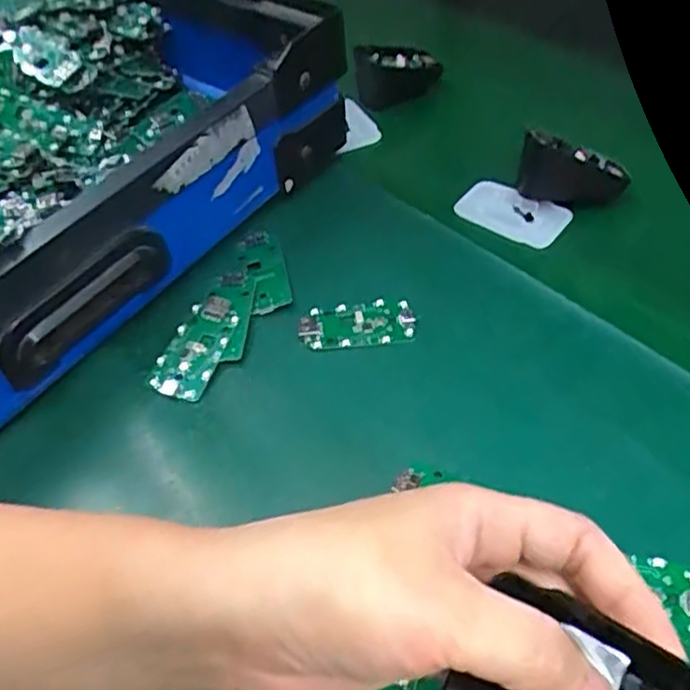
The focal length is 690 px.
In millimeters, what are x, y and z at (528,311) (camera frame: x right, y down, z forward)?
(100, -18, 372)

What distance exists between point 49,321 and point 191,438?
0.09 meters

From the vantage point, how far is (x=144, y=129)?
1.627ft

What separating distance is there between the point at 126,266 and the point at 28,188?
13.9 centimetres

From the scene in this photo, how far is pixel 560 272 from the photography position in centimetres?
137.2

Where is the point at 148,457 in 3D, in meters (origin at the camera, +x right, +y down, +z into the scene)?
(-0.101, 0.058, 0.354)

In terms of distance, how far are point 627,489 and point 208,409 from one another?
20.6 cm

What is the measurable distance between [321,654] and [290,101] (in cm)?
34.2

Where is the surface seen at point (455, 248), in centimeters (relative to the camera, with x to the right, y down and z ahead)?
(6.6, -5.7, 40.8)

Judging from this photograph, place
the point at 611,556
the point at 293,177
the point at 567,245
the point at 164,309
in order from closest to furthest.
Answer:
the point at 611,556 → the point at 164,309 → the point at 293,177 → the point at 567,245

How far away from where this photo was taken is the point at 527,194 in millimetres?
457

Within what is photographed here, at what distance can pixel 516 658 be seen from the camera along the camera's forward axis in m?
0.16

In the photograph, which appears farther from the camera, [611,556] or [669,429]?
[669,429]

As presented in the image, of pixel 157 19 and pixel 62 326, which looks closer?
pixel 62 326

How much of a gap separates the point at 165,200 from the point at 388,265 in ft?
0.43

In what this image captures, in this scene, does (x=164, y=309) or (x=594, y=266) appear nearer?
(x=164, y=309)

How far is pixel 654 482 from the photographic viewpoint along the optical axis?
30.2 cm

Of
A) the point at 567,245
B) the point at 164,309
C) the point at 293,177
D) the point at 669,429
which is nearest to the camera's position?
the point at 669,429

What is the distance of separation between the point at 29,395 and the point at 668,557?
0.31m

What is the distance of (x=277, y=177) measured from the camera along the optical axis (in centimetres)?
44.5

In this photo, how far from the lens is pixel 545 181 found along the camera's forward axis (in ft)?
1.45

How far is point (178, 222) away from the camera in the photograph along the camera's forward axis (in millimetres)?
387

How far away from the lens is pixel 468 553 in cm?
19.0
